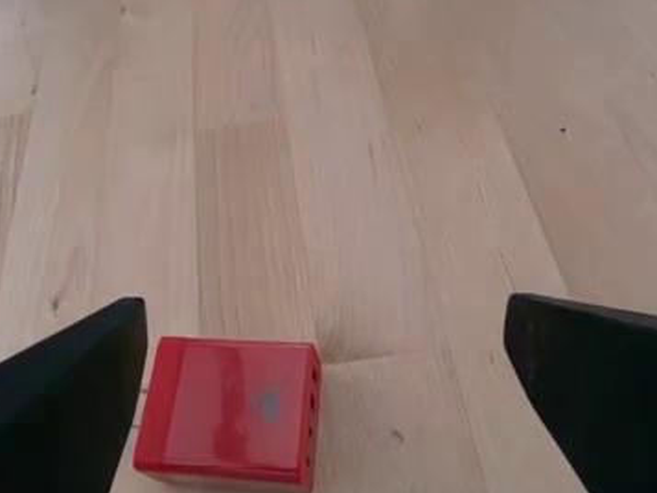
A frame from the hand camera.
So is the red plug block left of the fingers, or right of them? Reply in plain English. Easy: left.
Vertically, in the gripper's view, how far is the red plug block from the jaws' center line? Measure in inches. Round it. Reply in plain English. Moving 3 inches down aligns it.
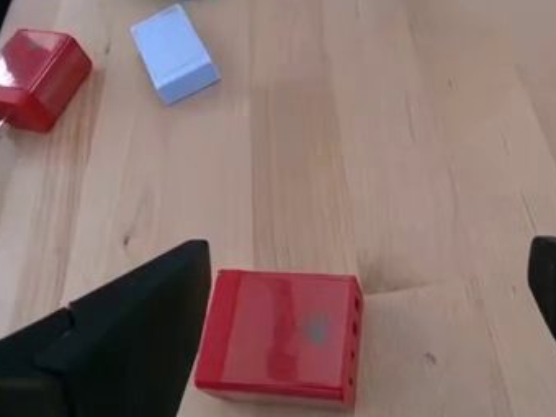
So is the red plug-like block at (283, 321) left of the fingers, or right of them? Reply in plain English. Easy: left.
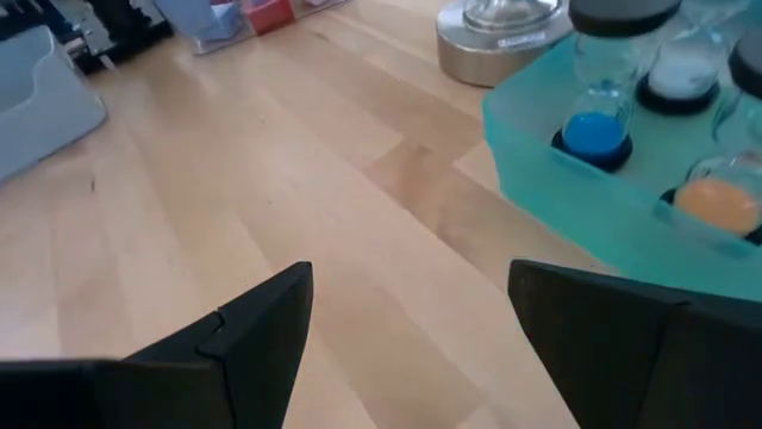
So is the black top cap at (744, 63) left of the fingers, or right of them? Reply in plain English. Easy: right.
